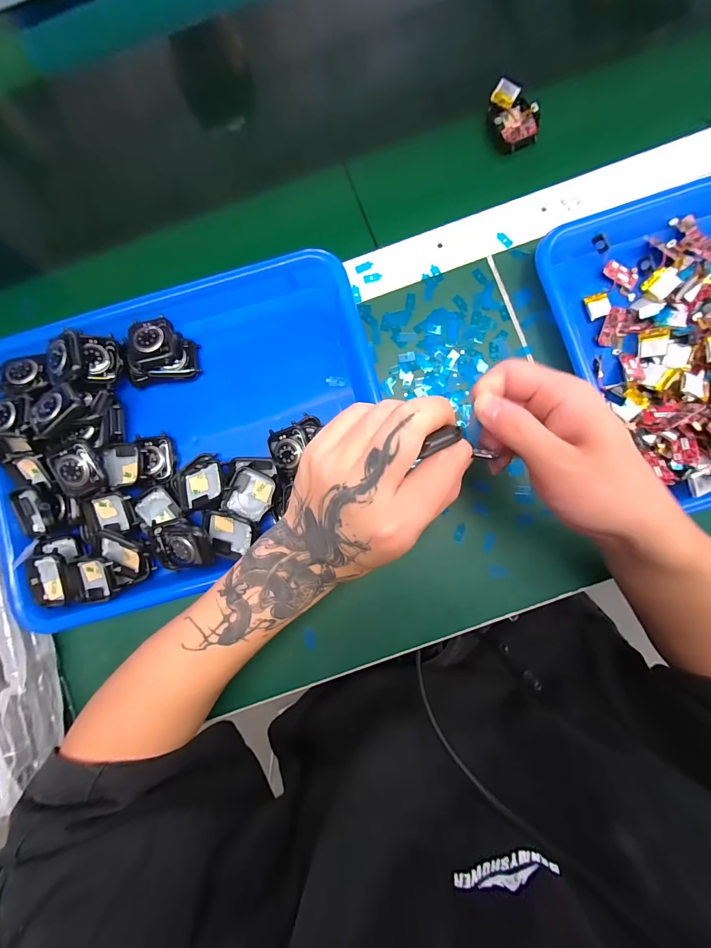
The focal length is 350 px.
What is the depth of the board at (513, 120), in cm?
31.5
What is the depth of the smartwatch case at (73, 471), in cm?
27.6
